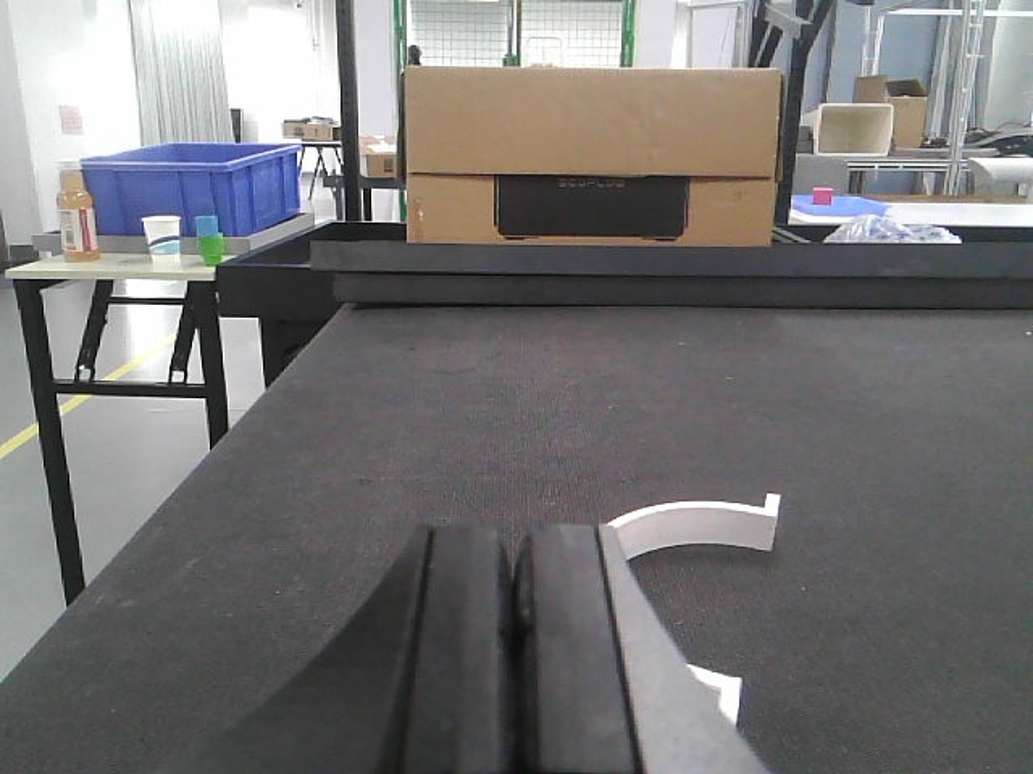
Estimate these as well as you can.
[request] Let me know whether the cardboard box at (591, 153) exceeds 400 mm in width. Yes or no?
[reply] no
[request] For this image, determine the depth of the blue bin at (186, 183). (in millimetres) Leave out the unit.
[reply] 1585
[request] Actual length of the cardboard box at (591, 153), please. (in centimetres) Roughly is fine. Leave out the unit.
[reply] 47
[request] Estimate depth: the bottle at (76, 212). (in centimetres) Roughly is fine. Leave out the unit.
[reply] 148
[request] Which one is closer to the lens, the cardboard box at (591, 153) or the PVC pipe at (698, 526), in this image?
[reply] PVC pipe
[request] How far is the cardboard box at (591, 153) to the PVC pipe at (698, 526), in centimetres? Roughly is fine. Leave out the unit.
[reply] 64
